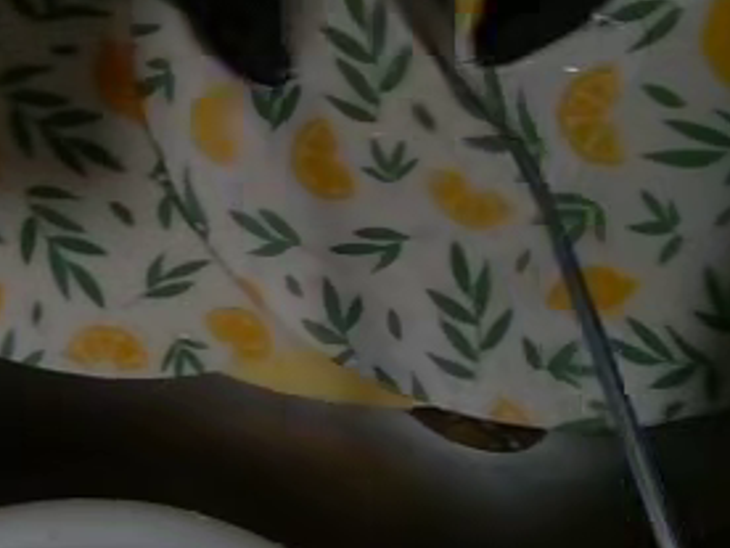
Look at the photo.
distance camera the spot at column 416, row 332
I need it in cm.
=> 23.4 cm or so.
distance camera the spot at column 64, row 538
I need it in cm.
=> 20.2 cm or so.
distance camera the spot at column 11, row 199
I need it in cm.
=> 22.8 cm or so.
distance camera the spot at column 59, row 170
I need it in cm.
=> 22.6 cm or so.
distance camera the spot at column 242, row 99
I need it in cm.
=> 21.5 cm or so.
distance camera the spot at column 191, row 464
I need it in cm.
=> 25.4 cm or so.
